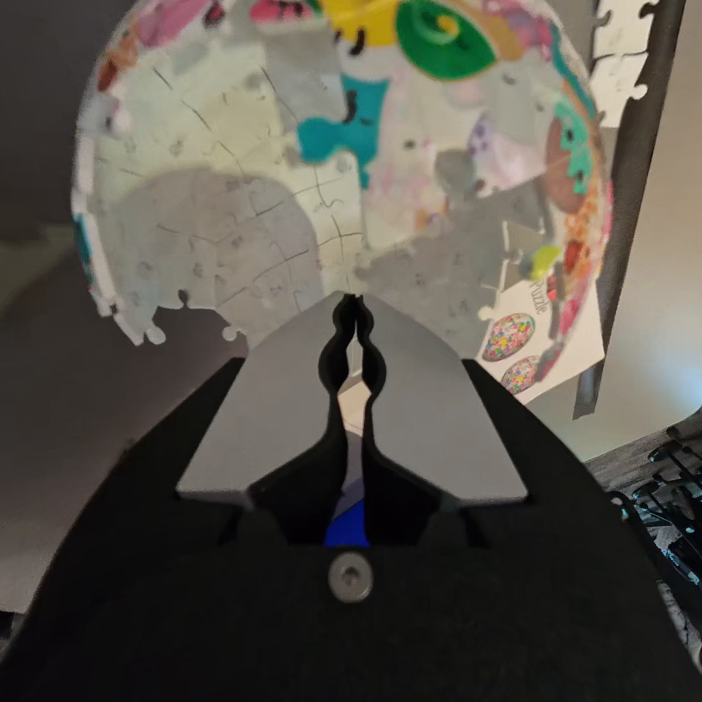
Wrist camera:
Question: Who's farther from the camera here, point <514, 518> or point <32, 360>?
Answer: point <32, 360>

Question: With point <62, 236> as zero, what's the depth of point <691, 529>? Roughly is fine.
Answer: approximately 3.14 m

Question: Compare point <16, 441> with point <92, 315>: which one is closer to the camera?
Answer: point <92, 315>

Question: How far is point <62, 236> away from point <32, 360>? Roughly is fine.
Answer: approximately 0.08 m

Question: In the actual world, point <691, 529> is how far from point <92, 315>? Roughly is fine.
Answer: approximately 4.69 m

